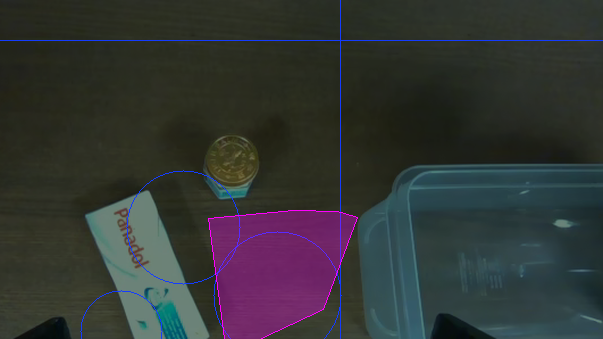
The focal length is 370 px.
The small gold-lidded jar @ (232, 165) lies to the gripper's left.
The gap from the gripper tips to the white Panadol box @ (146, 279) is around 187 mm.
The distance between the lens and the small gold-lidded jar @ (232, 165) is 271 mm.
